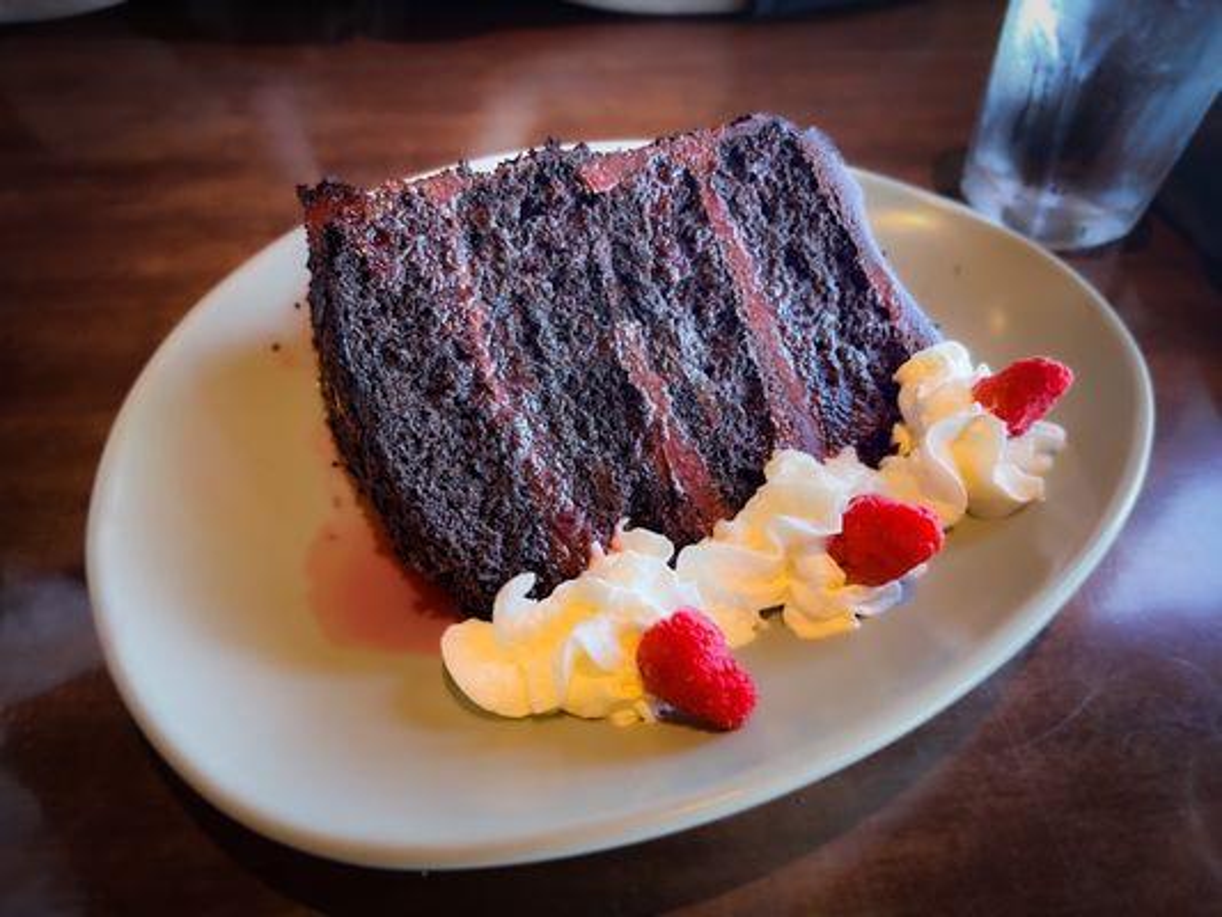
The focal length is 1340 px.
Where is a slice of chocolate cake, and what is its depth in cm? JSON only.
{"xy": [599, 340], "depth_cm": 34.2}
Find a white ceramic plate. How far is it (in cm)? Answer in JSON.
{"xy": [363, 672], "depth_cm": 30.8}
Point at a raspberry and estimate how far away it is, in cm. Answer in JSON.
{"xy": [695, 670], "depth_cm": 28.7}
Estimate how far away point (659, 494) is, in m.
0.34
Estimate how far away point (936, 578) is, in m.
0.33
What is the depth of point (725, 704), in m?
0.29
